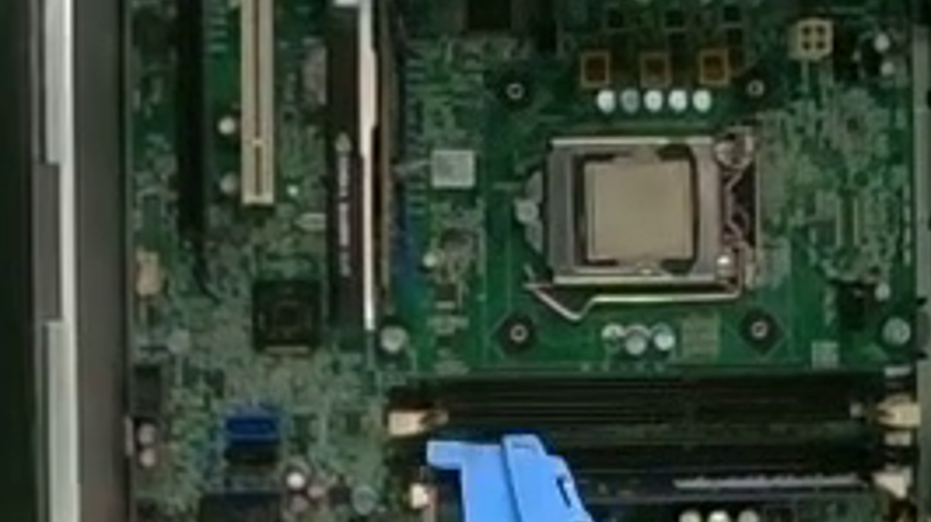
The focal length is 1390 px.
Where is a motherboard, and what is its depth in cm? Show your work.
Location: (495, 152)
Edges: (131, 199), (911, 199)
Size in pixels = 911 - 131 = 780 px
True size ~ 24.2 cm
Depth = focal length * true size / size in pixels = 1390 * 24.2 / 780 = 43.1 cm
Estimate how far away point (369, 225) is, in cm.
35.9
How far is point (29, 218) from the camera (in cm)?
27.4
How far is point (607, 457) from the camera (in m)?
0.422
